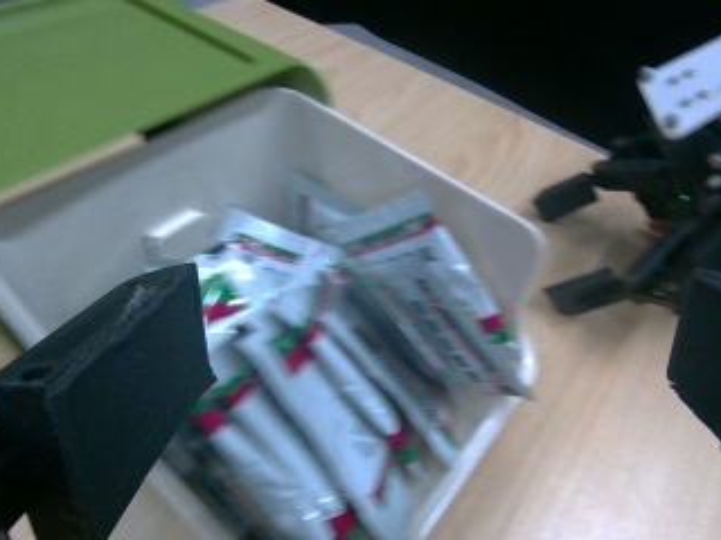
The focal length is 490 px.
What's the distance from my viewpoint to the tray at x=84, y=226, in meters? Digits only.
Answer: 0.178
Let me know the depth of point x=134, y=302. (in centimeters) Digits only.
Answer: 7.4
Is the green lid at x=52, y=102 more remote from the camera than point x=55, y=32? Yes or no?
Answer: no
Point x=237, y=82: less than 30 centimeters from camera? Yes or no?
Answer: yes
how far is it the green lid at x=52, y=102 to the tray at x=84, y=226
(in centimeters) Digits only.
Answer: 4.6
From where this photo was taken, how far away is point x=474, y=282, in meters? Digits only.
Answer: 0.189
